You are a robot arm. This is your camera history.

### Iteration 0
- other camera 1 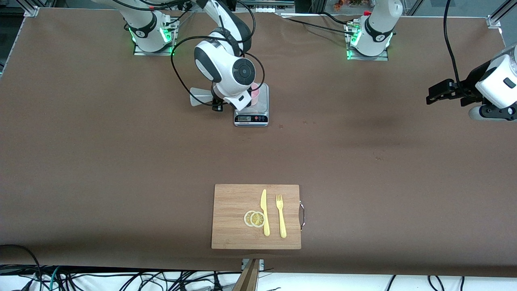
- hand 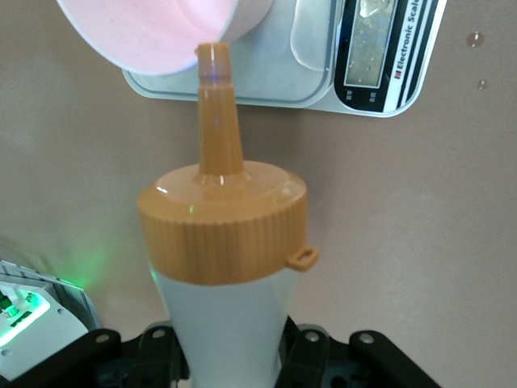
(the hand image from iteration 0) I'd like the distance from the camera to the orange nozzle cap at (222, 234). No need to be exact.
9 centimeters
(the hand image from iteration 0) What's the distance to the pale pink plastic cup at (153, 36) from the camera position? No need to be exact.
14 centimeters

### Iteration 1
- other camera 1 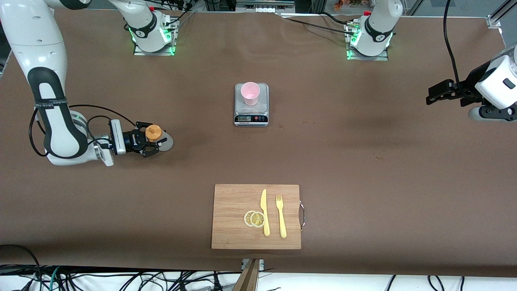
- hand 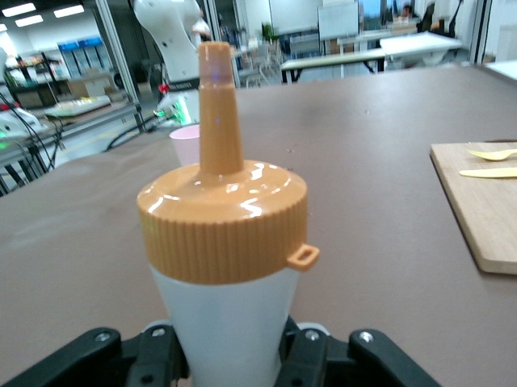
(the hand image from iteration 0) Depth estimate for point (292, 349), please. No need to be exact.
11 centimeters
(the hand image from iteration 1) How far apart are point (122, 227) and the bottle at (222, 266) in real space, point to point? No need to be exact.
46 centimeters
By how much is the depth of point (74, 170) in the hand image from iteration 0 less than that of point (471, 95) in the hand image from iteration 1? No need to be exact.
55 centimeters
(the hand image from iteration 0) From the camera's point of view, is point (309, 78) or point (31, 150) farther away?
Point (31, 150)
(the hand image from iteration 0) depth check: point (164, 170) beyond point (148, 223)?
Yes
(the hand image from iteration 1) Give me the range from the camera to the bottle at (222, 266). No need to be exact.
8 centimeters
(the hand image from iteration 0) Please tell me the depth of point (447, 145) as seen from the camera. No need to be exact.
21 centimeters
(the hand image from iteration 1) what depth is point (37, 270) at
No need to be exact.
42 centimeters
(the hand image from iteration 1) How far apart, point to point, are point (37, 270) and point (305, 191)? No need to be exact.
47 centimeters
